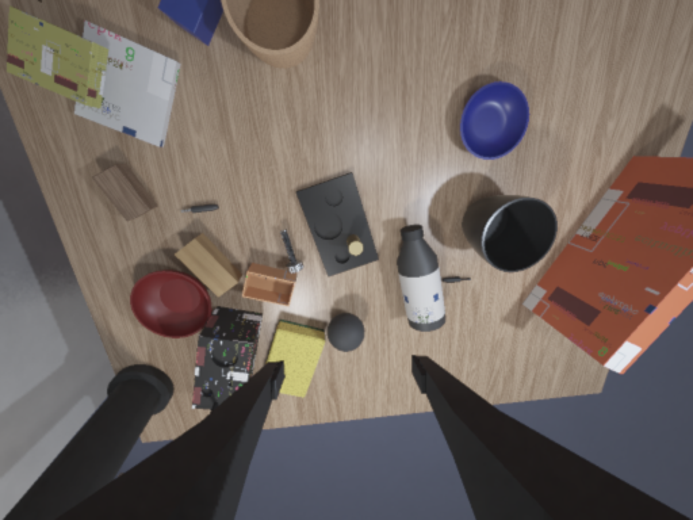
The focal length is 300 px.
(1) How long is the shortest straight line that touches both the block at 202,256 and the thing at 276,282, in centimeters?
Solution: 0.9
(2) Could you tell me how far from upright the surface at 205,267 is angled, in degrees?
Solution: 90
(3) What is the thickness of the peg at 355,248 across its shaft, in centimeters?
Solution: 1.8
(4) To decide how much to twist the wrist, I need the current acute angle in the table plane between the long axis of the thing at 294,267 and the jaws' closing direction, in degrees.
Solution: 78
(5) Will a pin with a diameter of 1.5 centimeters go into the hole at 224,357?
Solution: Yes
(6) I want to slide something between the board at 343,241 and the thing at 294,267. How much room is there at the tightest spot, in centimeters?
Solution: 2.5
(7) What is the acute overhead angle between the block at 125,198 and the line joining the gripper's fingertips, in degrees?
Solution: 66
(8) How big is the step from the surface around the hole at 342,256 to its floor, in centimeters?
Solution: 0.7
